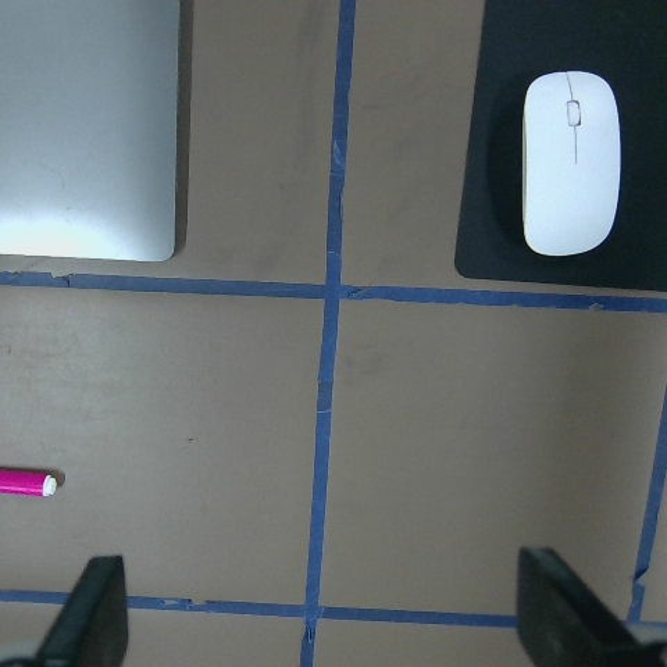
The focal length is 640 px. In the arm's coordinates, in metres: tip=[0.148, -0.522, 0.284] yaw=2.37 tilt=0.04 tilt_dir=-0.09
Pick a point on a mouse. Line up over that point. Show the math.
Mouse: pixel (570, 111)
Spot straight below the gripper: (302, 367)
Gap right in the picture ≈ 0.163 m
Gap up in the picture ≈ 0.162 m
Picture right, in the arm's axes = (cos(yaw), sin(yaw)) = (cos(2.37), sin(2.37)) = (-0.717, 0.697)
Picture up, in the arm's axes = (-sin(yaw), cos(yaw)) = (-0.697, -0.717)
Move = gap right * picture right + gap up * picture up = 0.163 * (-0.717, 0.697) + 0.162 * (-0.697, -0.717) = (-0.230, -0.003) m
New position = tip + move = (0.148, -0.522) + (-0.230, -0.003) = (-0.082, -0.525) m
Distance to move = sqrt((-0.230)^2 + (-0.003)^2) = 0.230 m
Lined up before the move (within 0.02 m)? 0.230 >= 0.02, so no
